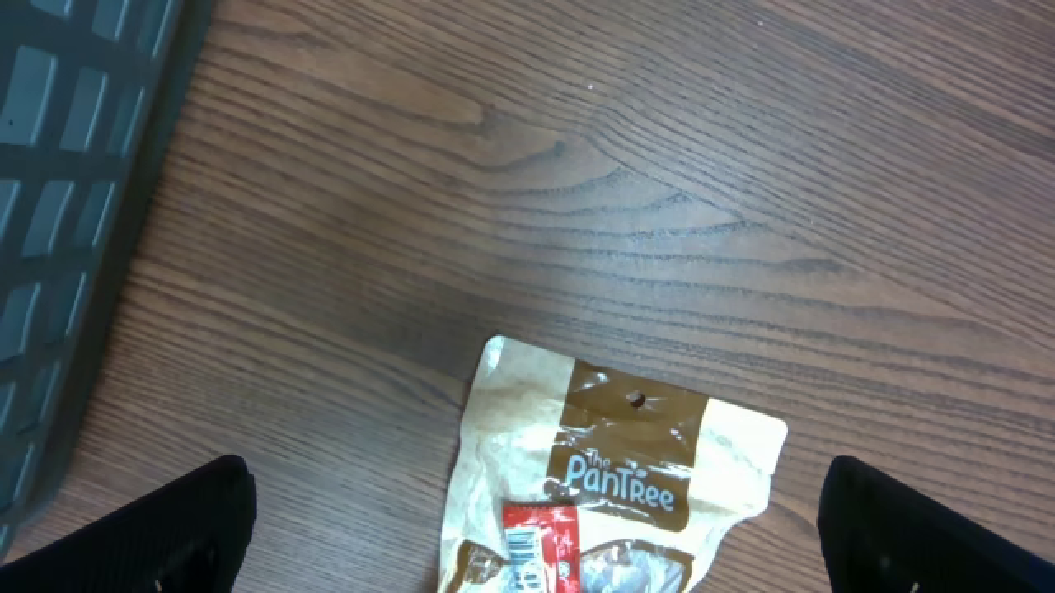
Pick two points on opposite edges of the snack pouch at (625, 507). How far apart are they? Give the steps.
True span ≈ 13.5 cm
Edge pixels: (457, 459), (722, 535)
Span in pixels = √((722 − 457)² + (535 − 459)²) = 276 px
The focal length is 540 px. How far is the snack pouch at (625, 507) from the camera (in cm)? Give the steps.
Depth = focal length × true span ÷ span in pixels = 540 × 13.5 ÷ 276 = 26.4 cm
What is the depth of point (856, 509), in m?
0.079
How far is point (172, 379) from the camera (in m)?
0.252
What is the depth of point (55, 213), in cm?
16.9
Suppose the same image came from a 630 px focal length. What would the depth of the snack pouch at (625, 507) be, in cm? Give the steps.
Depth = focal length × true span ÷ span in pixels = 630 × 13.5 ÷ 276 = 30.8 cm
